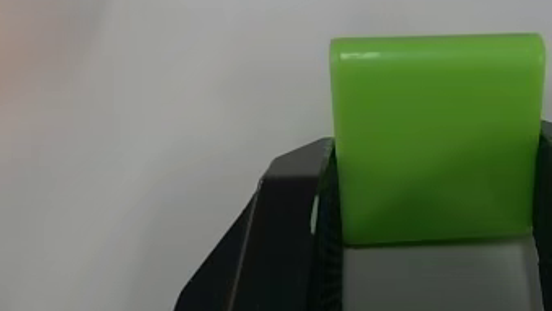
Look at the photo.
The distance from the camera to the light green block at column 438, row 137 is 8.7 cm.
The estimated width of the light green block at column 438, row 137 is 2.8 cm.
